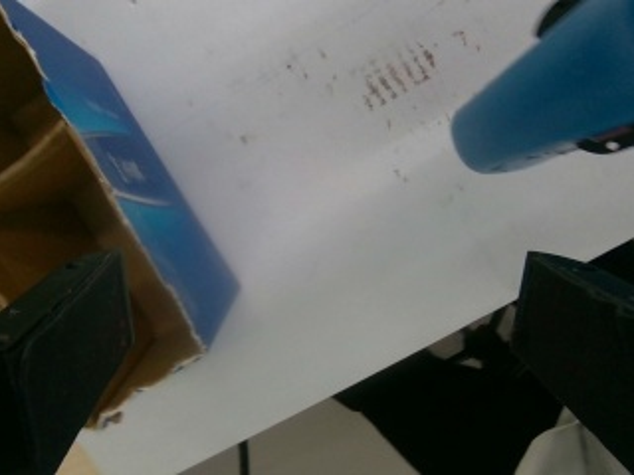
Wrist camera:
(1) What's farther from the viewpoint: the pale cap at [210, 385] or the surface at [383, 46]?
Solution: I don't see the pale cap anywhere in the frame.
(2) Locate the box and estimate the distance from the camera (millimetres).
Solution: [105, 169], 234 mm
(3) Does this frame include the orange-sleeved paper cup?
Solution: no
